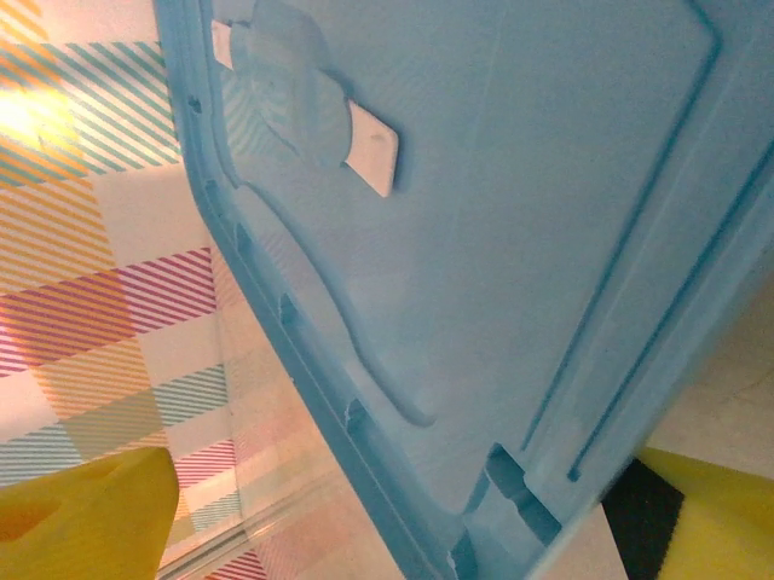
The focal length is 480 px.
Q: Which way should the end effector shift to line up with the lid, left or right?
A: I'm going with right.
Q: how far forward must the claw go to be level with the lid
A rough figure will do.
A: 5 cm in the pointing direction.
